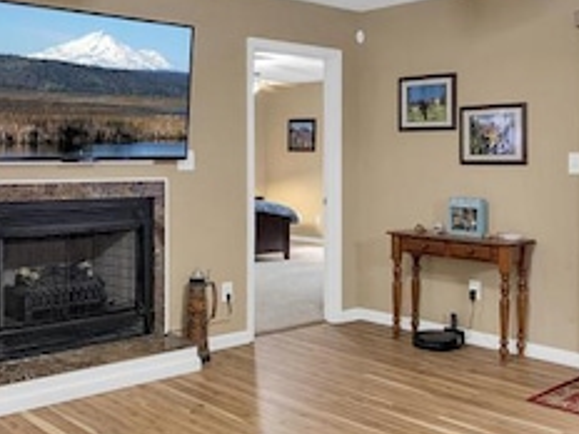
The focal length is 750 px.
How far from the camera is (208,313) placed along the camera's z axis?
190 inches

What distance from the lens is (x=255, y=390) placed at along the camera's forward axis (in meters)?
4.21

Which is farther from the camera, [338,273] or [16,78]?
[338,273]

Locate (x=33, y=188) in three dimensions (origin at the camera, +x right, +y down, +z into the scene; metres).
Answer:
(-1.42, -0.17, 4.11)

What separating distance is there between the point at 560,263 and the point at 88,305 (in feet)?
9.55

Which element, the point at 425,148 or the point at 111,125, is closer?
the point at 111,125

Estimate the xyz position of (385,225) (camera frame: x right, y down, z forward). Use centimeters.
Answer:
(73, 5, 580)

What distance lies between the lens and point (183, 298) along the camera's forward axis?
4.85m

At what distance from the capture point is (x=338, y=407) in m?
3.93

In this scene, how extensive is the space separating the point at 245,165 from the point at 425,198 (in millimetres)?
1371

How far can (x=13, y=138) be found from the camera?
390 cm

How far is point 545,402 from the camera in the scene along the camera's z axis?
4019 millimetres

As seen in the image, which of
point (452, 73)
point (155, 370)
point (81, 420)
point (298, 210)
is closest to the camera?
point (81, 420)

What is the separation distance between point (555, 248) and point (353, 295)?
67.4 inches

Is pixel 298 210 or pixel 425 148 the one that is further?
pixel 298 210

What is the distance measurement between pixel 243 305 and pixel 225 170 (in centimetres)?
94

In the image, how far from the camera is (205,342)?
4.76 m

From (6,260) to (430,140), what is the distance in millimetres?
3009

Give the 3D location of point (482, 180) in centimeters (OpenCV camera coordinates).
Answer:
(131, -26, 513)

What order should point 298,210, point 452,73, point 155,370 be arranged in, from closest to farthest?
1. point 155,370
2. point 452,73
3. point 298,210

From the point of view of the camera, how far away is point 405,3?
5.53m

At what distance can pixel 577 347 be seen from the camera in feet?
15.4

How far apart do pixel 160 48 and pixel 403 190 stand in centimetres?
220
